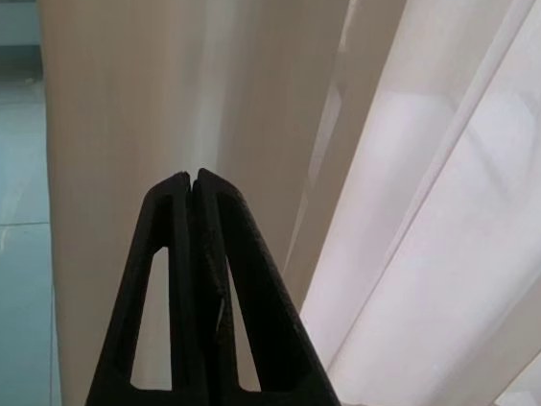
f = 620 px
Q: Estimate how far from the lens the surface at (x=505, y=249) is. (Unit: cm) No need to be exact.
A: Approx. 62 centimetres.
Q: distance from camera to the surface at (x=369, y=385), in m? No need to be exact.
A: Approx. 0.79 metres.
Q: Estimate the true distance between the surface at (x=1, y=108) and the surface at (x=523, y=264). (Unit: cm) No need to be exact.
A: Approx. 114 centimetres.
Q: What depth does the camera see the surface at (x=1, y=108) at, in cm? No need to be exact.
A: Approx. 134 centimetres.
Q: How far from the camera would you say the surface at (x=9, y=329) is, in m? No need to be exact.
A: Approx. 0.96 metres.
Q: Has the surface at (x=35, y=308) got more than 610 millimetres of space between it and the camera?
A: Yes.
